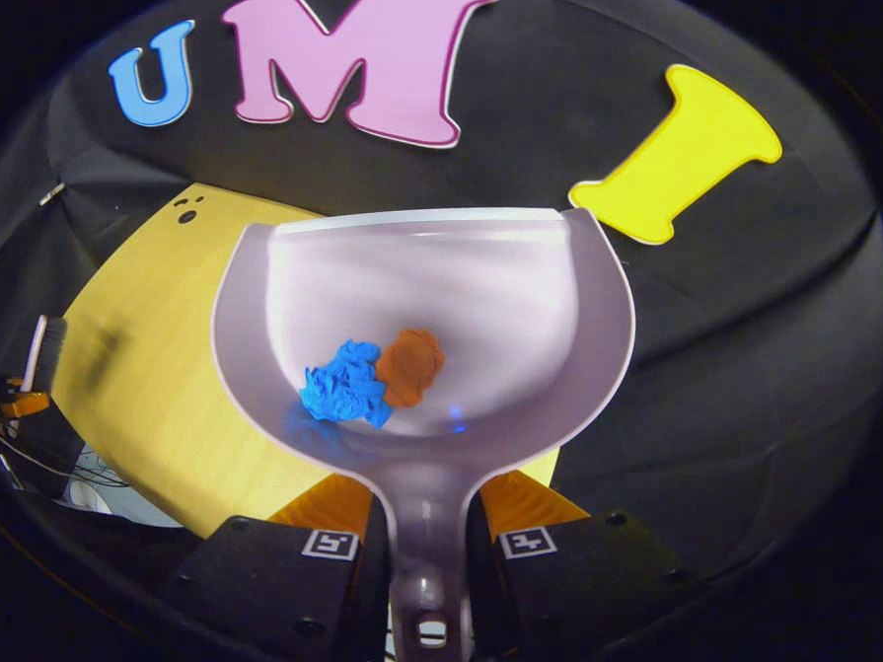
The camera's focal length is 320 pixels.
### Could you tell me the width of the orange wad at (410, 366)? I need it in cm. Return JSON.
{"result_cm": 3.1}

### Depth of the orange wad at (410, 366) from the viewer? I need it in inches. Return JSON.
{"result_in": 5.9}

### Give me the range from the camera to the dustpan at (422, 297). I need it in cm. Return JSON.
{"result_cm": 16.2}

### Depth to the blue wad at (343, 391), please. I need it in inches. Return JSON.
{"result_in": 5.6}

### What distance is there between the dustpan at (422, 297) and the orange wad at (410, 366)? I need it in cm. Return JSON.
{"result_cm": 4.1}

